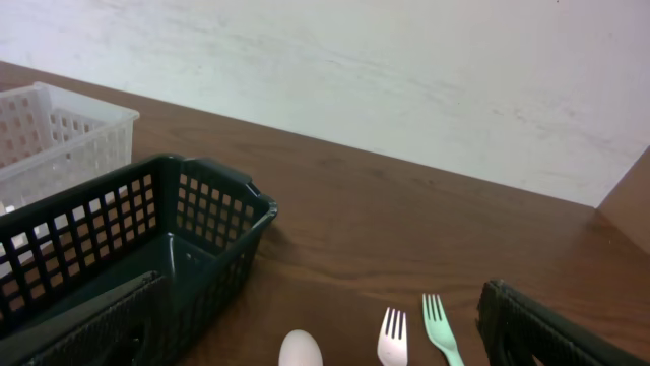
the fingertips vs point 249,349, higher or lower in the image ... higher
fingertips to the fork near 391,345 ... right by 59 millimeters, then down by 172 millimeters, then forward by 126 millimeters
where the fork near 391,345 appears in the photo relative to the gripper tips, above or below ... below
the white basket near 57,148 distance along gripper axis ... 179 millimeters
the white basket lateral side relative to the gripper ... left
